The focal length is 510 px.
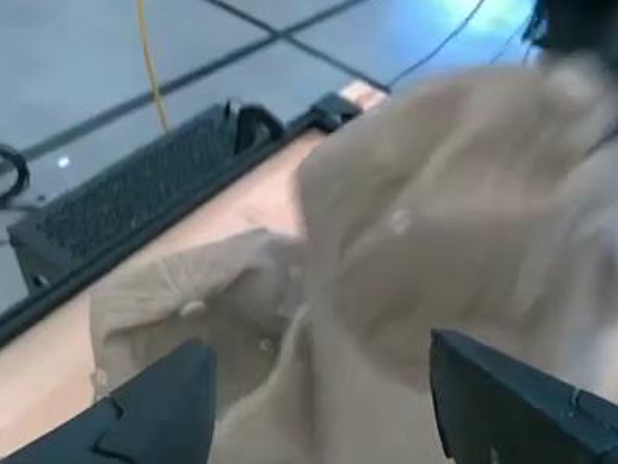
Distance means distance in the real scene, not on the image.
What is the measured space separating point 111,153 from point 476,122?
1.960 m

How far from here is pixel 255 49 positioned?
9.012 ft

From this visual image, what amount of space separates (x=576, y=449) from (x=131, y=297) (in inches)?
10.62

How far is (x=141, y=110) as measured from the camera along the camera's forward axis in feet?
7.152

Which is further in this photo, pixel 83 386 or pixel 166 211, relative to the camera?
pixel 166 211

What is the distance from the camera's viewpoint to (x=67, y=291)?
0.473 m

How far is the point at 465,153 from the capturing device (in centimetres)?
17.5

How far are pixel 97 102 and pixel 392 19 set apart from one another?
206.5 centimetres

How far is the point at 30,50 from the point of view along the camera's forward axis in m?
2.320

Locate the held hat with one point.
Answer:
(473,205)

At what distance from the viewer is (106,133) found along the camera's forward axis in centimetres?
202.0

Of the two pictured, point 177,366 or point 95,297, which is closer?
point 177,366

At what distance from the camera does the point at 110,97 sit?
86.42 inches

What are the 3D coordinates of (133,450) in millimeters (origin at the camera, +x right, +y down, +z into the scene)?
(-21, 26, 58)

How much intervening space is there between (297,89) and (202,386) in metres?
2.564

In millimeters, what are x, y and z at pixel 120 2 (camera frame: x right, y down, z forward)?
(-1063, -1292, 2826)

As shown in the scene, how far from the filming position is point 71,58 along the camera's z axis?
2.349 meters
